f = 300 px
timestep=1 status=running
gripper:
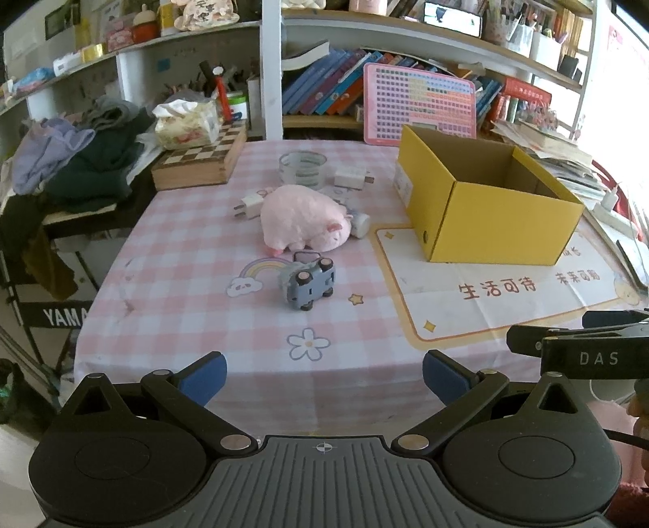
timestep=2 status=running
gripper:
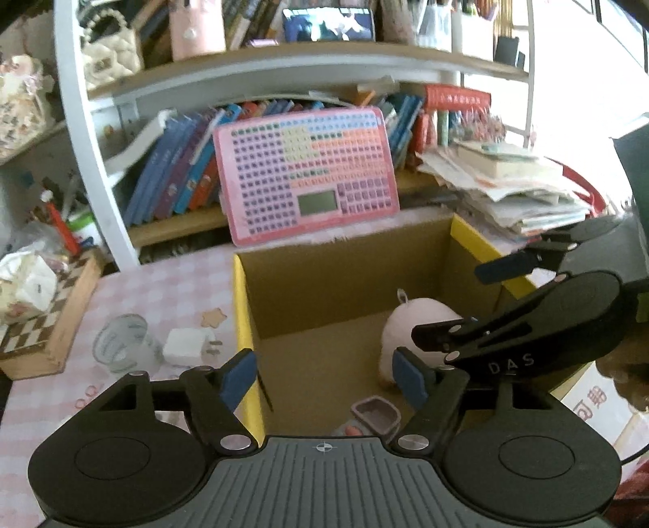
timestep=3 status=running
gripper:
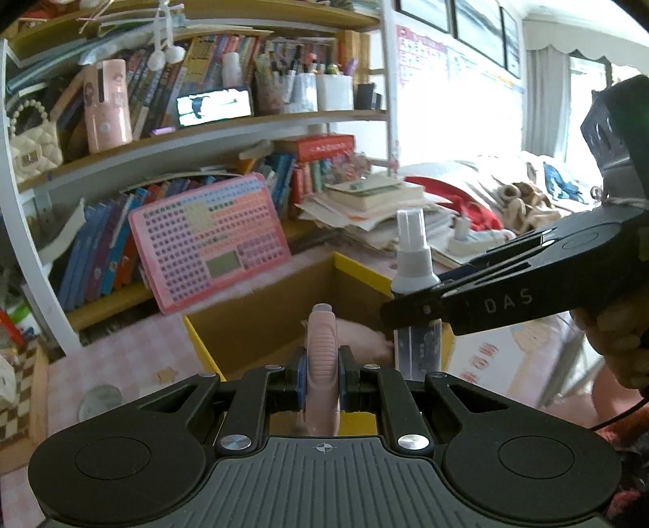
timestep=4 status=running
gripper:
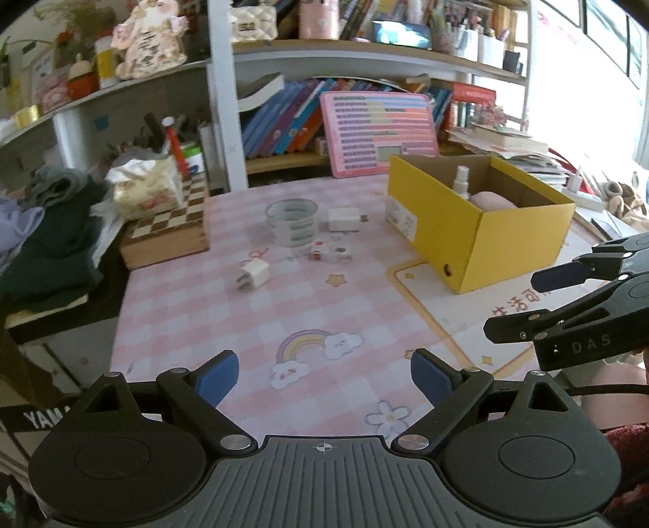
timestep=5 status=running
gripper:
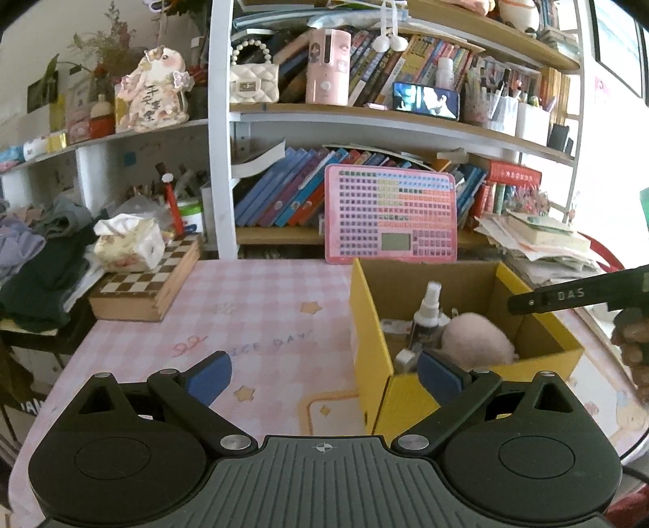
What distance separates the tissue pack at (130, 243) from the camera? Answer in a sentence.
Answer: The scene depth at the tissue pack at (130, 243) is 44.8cm.
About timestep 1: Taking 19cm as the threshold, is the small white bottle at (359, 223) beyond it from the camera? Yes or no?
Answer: Yes.
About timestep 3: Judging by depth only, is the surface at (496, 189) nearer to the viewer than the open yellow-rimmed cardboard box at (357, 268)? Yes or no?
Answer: No.
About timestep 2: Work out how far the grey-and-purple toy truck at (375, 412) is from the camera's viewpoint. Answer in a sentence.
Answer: The camera is separated from the grey-and-purple toy truck at (375, 412) by 22.3cm.
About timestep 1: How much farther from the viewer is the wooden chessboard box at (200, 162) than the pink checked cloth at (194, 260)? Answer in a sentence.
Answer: Subtracting the depth of the pink checked cloth at (194, 260) from that of the wooden chessboard box at (200, 162) gives 11.2cm.
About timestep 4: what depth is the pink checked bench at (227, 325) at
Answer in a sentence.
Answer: The pink checked bench at (227, 325) lies at roughly 33.2cm from the camera.
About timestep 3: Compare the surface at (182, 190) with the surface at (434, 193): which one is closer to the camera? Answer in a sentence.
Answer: Looking at the surface at (182, 190) and the surface at (434, 193), what sits nearer the lens is the surface at (182, 190).
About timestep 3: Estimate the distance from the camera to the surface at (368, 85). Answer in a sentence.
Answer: The camera's distance to the surface at (368, 85) comes out to 69.5cm.
